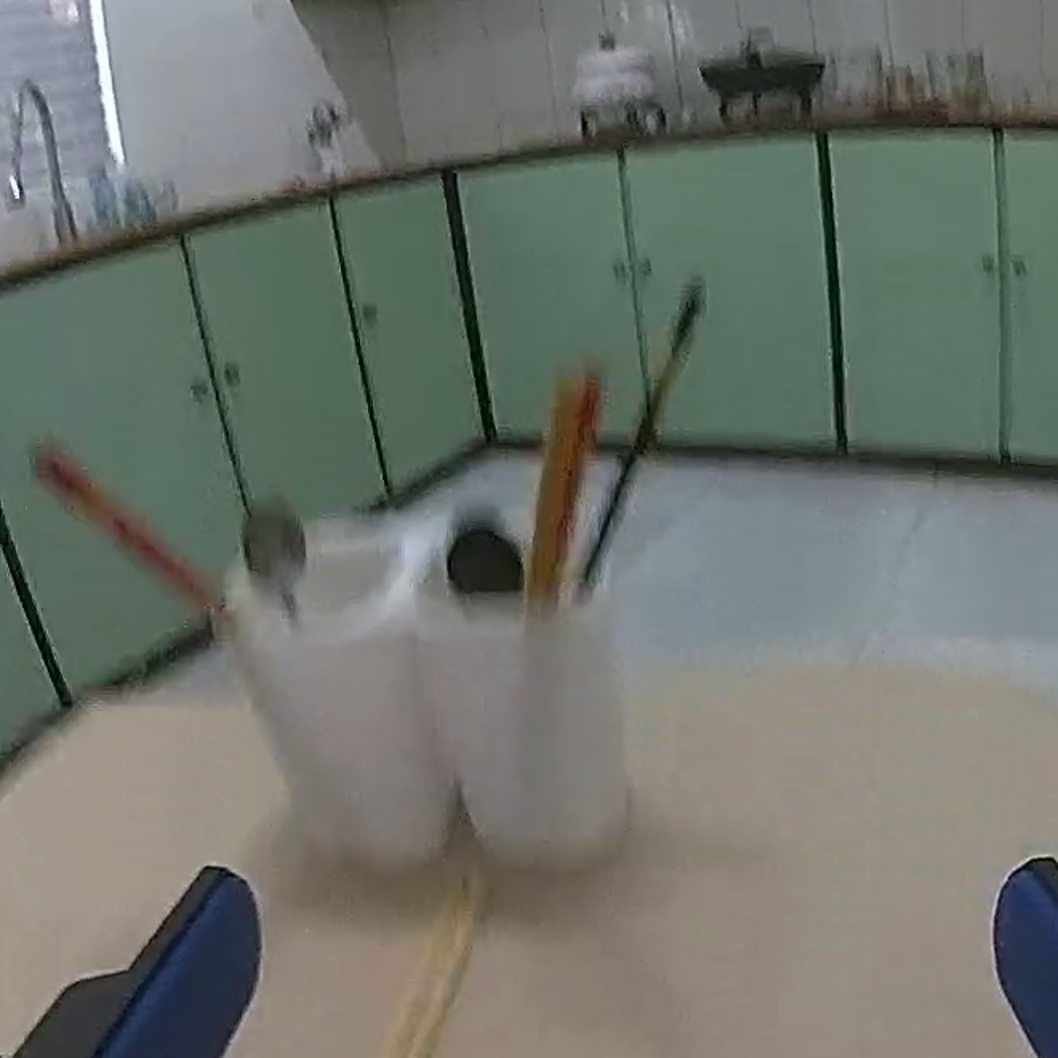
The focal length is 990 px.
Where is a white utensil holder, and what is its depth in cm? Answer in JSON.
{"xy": [524, 689], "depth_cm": 34.1}
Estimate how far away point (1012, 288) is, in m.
1.804
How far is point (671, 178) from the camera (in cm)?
201.6
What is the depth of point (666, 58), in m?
2.388
